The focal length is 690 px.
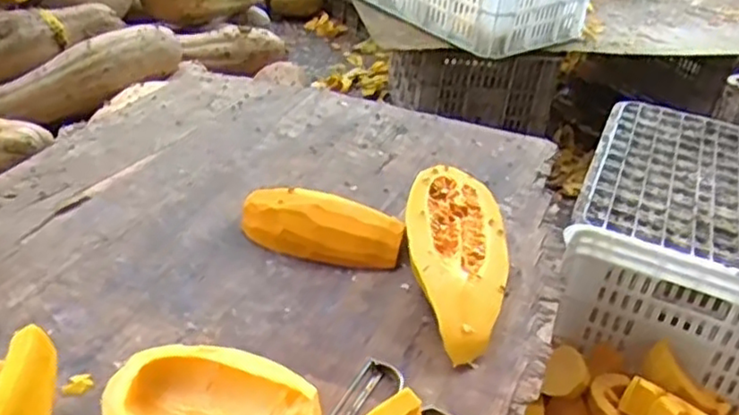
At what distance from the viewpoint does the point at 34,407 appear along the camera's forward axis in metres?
0.505

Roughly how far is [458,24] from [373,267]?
0.871 m

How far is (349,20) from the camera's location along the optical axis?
247.6 centimetres

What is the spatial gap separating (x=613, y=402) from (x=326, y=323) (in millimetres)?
408

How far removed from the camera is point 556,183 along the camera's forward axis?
152.3cm

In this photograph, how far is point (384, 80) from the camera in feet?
6.402

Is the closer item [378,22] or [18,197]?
[18,197]

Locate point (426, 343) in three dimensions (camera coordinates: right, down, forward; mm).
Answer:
(57, 137, 695)

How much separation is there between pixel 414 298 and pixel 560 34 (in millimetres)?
1008

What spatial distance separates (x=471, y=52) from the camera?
1.484 meters

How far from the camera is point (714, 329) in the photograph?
91.1 cm

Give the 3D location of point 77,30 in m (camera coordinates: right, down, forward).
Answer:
(-0.603, -0.365, 1.417)

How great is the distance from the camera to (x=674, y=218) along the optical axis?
3.296 ft

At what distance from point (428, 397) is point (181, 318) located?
0.261 meters

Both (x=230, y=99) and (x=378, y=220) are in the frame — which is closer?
(x=378, y=220)

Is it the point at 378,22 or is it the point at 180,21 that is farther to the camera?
the point at 180,21

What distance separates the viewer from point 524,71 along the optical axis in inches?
59.30

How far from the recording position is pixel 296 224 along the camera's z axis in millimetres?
802

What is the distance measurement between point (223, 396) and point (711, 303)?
0.656m

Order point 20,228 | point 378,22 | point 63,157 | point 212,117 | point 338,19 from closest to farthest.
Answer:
point 20,228, point 63,157, point 212,117, point 378,22, point 338,19

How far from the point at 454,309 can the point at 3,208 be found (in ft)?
1.813

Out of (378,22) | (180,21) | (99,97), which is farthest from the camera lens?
(180,21)

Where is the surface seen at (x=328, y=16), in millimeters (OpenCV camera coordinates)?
(-148, -693, 2493)
